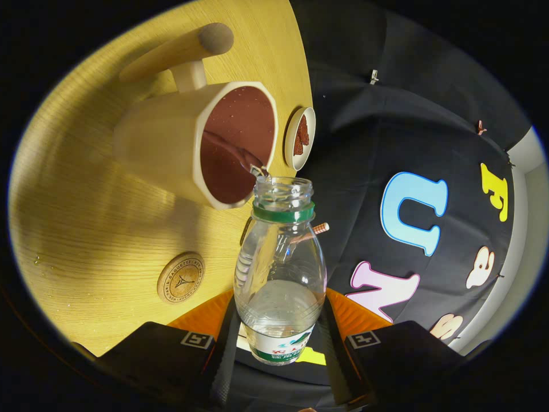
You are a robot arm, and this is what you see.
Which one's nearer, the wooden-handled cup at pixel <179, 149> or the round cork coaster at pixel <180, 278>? the wooden-handled cup
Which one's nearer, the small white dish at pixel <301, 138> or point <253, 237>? point <253, 237>
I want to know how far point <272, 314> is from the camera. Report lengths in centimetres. 8.9 centimetres
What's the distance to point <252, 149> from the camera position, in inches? 5.6 inches
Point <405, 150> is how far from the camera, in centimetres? 60.3 centimetres
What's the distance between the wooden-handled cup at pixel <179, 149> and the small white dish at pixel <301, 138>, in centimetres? 46.3 centimetres
